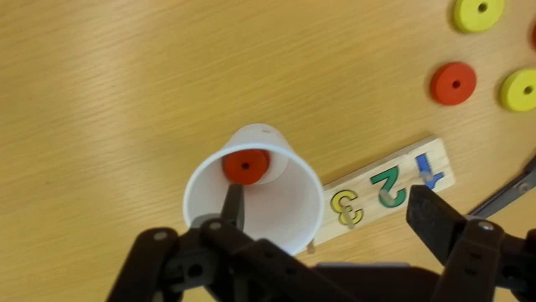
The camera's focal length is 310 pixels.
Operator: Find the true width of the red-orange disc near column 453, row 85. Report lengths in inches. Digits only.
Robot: 1.5
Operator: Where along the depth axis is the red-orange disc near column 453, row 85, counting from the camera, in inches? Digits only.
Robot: 10.8
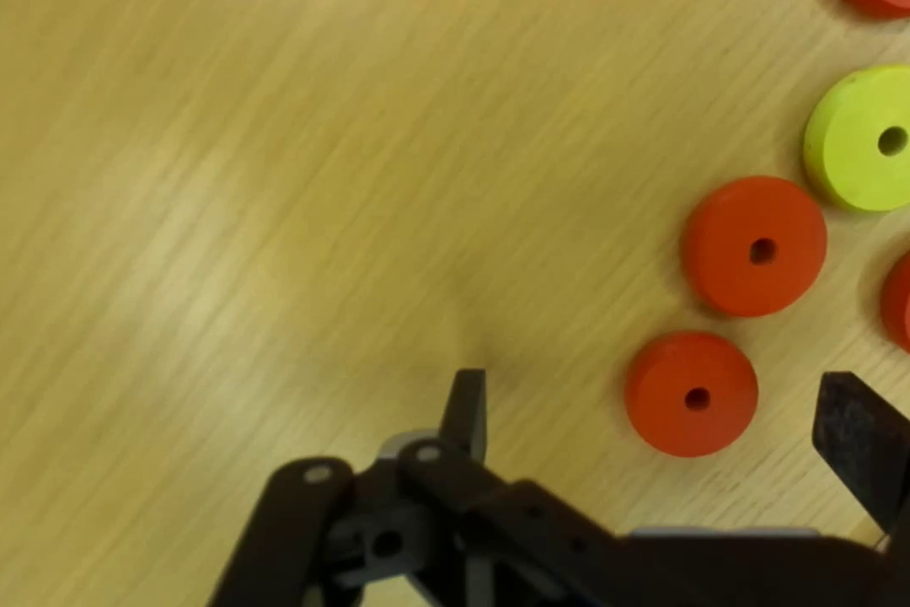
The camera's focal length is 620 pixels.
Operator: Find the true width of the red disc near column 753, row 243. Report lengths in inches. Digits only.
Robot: 1.4
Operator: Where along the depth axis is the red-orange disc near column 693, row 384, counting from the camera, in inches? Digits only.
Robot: 6.6
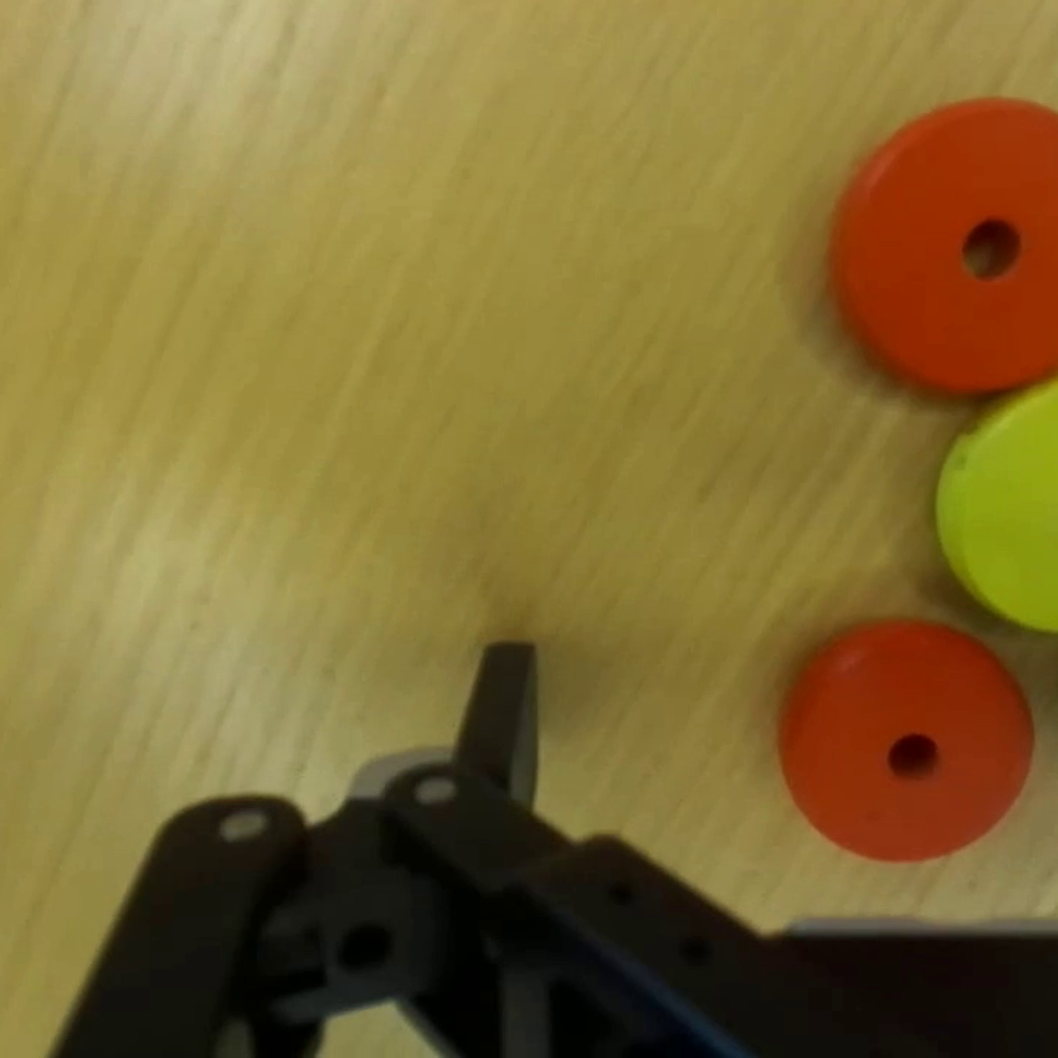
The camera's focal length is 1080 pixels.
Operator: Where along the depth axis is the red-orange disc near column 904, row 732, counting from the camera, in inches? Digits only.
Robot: 6.1
